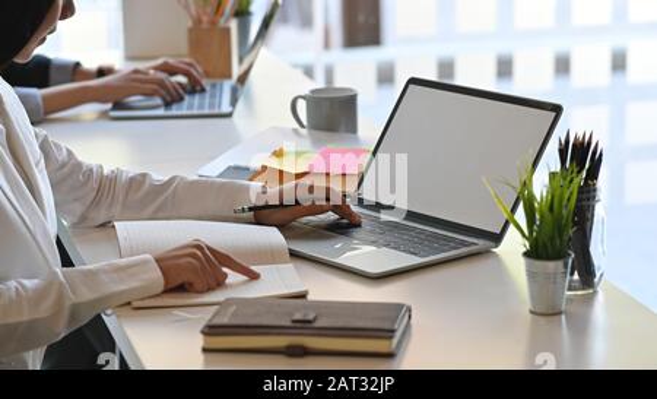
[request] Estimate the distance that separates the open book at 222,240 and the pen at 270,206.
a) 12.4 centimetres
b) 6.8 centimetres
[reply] a
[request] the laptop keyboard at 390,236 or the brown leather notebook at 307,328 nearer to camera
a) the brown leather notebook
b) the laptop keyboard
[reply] a
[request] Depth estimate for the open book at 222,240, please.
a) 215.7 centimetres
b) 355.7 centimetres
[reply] a
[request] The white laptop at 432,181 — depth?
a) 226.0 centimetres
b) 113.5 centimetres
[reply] a
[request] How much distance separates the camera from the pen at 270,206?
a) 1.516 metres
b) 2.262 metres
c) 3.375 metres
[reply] b
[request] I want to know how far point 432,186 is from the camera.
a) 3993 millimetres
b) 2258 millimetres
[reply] b
